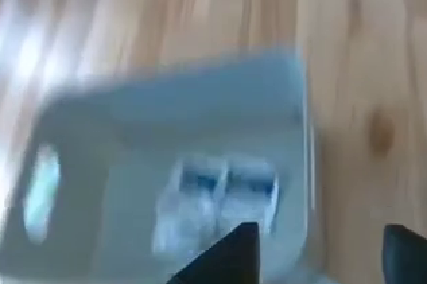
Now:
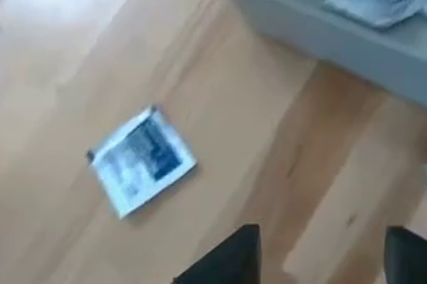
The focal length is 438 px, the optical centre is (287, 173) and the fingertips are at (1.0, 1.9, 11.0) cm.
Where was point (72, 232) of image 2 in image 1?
out of view
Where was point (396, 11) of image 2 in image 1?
[201, 231]
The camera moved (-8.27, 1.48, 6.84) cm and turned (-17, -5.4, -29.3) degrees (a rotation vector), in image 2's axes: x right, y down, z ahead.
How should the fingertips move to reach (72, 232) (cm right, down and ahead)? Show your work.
In image 1: out of view, so can't triangulate
Estimated depth ≈ 25.1 cm
Right of the camera ≈ -12.5 cm
Down from the camera ≈ 3.4 cm
From the fingertips = (right, down, depth) − fingertips = (-12.5, 3.4, 25.1) − (1.0, 1.9, 11.0) = (-13.5, 1.5, 14.1) cm
Between the fingers? no
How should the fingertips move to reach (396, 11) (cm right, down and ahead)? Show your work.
In image 1: (201, 231)
Lens distortion: small
Corrected for the turn = (201, 231) rotated by (17, 5.4, 29.3) degrees = (256, 66)
Shift in x = 256 − 396 = -140 px
Pixels from centre = 256 − 287 = -31 px
Depth = (focal length × move right − pixels from centre × move ahead) / shift = (438 × (-8.27) − (-31) × 6.84) / (-140) = (-3622.26 − (-212.04)) / (-140) = -3410.22 / (-140) = 24.4 cm
Right of the camera = (x − centre x) × depth / focal length = (396 − 287) × 24.4 / 438 = 6.1 cm
Down from the camera = (y − centre y) × depth / focal length = (11 − 173) × 24.4 / 438 = -9.0 cm
From the fingertips = (right, down, depth) − fingertips = (6.1, -9.0, 24.4) − (1.0, 1.9, 11.0) = (5.1, -10.9, 13.4) cm
Between the fingers? no
